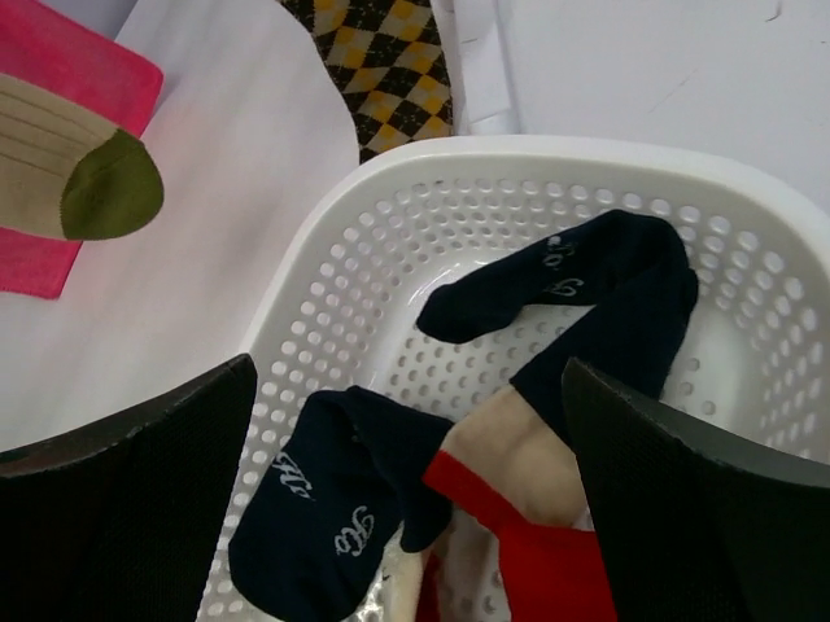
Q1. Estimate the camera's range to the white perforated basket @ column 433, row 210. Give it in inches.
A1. 10.7 inches.

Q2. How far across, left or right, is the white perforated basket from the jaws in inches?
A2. 0.4 inches right.

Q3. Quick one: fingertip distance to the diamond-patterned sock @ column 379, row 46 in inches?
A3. 9.4 inches.

